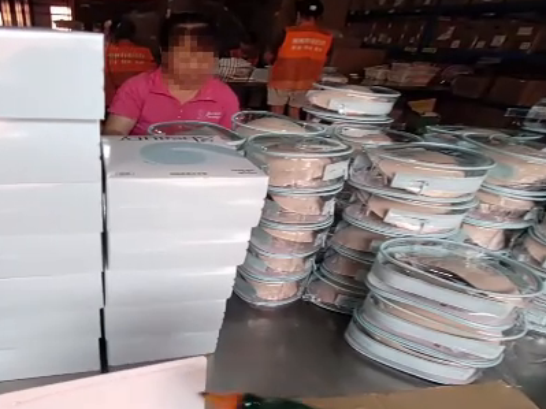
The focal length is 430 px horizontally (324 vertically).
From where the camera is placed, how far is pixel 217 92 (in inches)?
58.66

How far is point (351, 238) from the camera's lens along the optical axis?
657 mm

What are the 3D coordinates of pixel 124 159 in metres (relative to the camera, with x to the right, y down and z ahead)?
(-0.136, -0.055, 0.388)

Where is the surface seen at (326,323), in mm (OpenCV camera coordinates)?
(79, 245, 686)

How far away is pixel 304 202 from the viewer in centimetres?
59.1

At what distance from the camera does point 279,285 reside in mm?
664

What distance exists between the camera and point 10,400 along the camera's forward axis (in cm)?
19.7

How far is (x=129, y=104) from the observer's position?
54.73 inches

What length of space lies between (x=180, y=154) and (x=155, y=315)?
0.777ft

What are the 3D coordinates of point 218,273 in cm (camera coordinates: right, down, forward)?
(-5.7, 9.7, 44.8)

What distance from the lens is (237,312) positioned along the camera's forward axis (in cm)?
67.9

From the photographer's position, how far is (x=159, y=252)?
40.0 centimetres

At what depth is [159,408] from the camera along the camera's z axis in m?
0.248
